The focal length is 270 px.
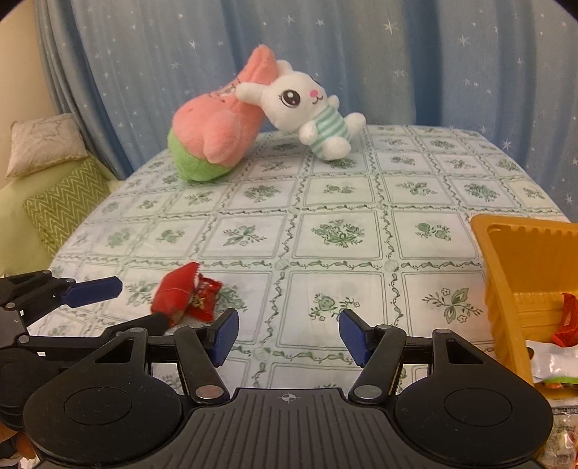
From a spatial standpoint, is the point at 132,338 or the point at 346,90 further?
the point at 346,90

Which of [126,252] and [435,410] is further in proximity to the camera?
[126,252]

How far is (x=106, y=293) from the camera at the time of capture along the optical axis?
7.06 inches

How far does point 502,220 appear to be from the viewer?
0.16m

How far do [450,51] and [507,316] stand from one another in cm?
61.7

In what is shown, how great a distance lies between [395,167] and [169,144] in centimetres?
35.1

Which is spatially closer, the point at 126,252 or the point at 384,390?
the point at 384,390

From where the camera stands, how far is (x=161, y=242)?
31.0 centimetres

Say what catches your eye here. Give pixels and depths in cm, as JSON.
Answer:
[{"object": "orange basket", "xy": [506, 253], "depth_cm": 16.4}, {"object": "packet", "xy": [184, 296], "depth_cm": 20.0}, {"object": "white rabbit plush", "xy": [307, 105], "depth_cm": 34.7}]

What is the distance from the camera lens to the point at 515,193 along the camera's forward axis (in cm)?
27.5

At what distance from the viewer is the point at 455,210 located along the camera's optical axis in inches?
10.59

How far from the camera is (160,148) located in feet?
3.16

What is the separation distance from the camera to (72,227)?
2.771 ft

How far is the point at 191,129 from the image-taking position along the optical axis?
34.4 centimetres

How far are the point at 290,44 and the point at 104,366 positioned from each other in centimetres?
71.5

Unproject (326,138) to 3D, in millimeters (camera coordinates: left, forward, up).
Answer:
(-56, 368, 162)

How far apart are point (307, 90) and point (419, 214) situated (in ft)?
0.78

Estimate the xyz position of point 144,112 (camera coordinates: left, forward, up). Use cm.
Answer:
(56.4, 85.6, 54.2)
